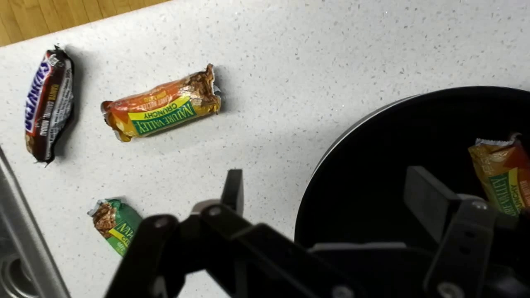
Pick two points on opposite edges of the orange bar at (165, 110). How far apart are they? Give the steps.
True span ≈ 4.2 cm
Opposite edges: (156, 86), (171, 127)
Span in the image = sqrt((171 - 156)^2 + (127 - 86)^2) = 44 px
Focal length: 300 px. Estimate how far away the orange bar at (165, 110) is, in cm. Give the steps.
Depth = focal length * true span / span in the image = 300 * 4.2 / 44 = 28.6 cm
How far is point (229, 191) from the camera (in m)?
0.134
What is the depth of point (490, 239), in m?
0.086
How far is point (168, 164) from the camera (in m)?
0.338
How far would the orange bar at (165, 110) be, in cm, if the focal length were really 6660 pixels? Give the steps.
Depth = focal length * true span / span in the image = 6660 * 4.2 / 44 = 635.7 cm
